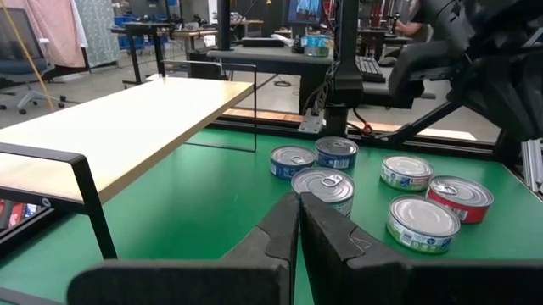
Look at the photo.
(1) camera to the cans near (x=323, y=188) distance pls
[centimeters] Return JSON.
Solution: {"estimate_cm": 36.4}
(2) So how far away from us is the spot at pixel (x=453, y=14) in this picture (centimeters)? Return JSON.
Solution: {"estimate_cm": 27.6}
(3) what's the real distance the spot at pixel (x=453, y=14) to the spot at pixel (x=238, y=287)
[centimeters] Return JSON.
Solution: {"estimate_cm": 34.4}
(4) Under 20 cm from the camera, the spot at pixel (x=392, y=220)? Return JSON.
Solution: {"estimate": false}
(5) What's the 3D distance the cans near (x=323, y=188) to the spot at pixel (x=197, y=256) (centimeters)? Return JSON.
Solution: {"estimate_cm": 18.1}
